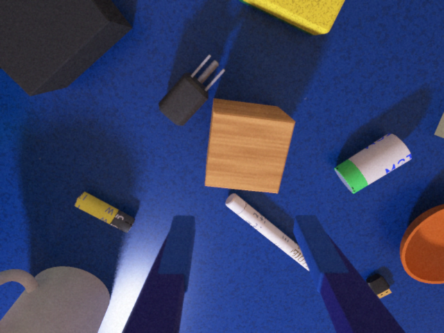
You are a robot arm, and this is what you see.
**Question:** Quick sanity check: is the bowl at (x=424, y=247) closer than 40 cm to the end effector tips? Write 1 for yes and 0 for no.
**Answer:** 1

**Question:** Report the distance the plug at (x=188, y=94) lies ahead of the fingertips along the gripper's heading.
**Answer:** 8.8 cm

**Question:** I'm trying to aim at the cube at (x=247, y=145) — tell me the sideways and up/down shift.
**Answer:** 0.8 cm right, 1.0 cm up

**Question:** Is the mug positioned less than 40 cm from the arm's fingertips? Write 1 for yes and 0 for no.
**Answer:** 1

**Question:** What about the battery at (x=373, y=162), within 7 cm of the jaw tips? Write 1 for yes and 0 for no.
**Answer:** 0

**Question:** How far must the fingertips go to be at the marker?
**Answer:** 14.0 cm

